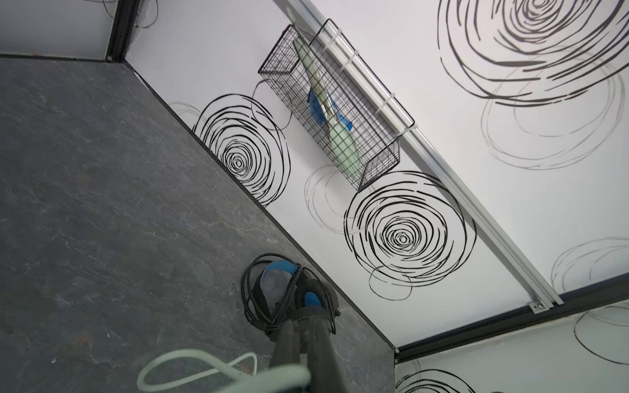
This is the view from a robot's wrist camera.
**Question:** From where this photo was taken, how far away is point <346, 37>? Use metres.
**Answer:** 0.470 m

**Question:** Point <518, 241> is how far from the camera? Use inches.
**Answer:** 22.1 in

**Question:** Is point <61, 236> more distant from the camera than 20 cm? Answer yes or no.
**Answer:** Yes

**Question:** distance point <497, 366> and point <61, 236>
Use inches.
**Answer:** 36.0 in

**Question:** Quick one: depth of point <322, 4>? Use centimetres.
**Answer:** 48.9 cm

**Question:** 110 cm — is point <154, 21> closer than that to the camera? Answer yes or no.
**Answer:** Yes

